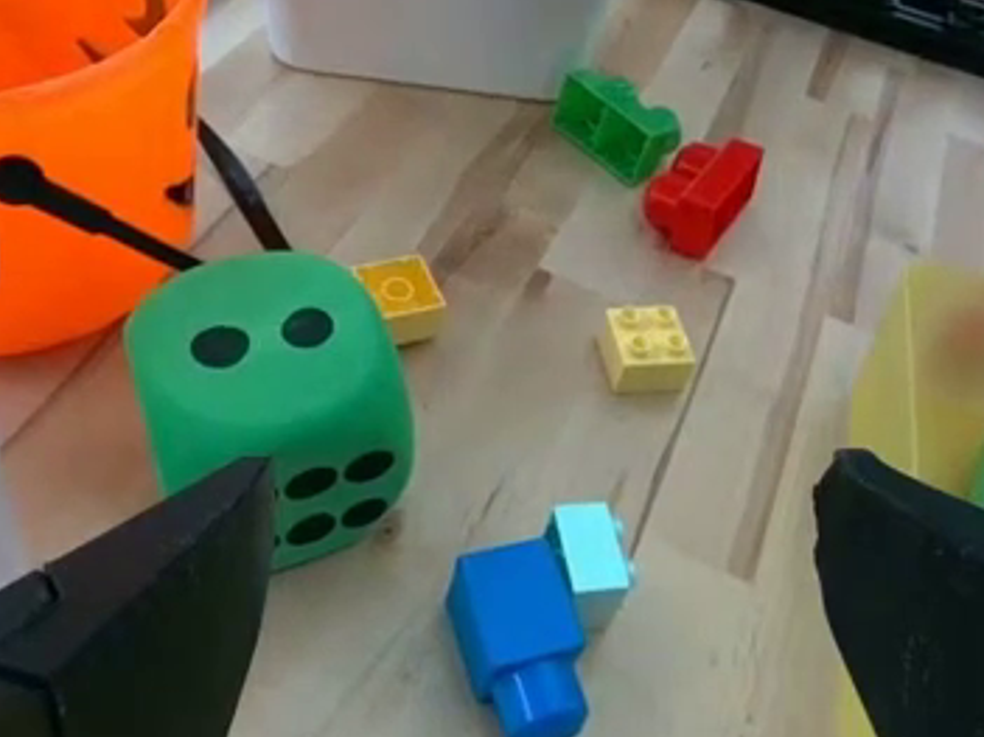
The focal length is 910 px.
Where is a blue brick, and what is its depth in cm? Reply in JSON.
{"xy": [514, 615], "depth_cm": 28.2}
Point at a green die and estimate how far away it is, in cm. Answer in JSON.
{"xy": [259, 346], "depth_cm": 27.8}
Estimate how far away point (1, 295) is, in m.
0.322
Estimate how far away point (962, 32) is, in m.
0.592
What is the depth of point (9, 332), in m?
0.343
